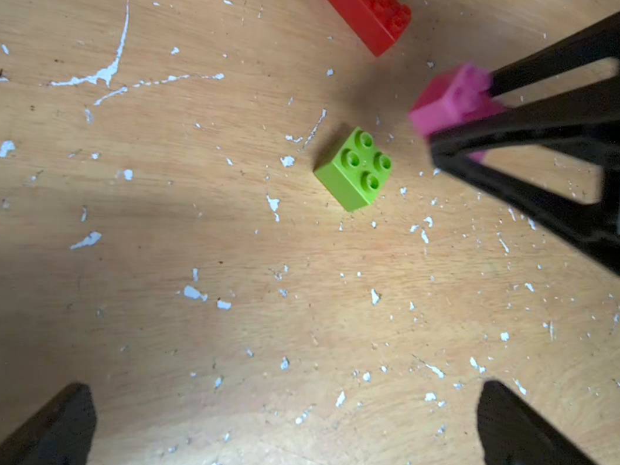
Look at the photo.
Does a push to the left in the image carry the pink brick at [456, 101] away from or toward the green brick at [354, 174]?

Toward.

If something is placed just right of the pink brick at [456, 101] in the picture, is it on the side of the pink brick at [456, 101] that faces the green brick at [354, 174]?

No.

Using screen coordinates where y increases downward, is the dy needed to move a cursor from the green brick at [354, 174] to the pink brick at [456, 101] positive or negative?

Negative.

